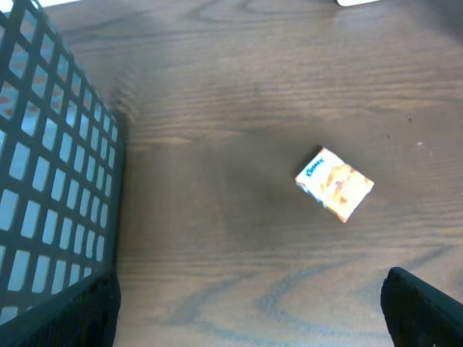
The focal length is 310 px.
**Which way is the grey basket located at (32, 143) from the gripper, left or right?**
Left.

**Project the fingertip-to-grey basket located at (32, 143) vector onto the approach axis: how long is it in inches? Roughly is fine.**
Approx. 6 inches.

